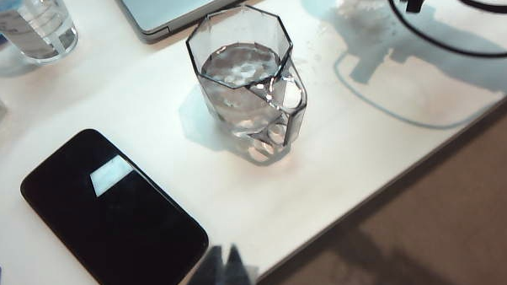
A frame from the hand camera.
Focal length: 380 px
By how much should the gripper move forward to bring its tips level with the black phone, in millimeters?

162 millimetres

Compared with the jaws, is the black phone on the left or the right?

Left

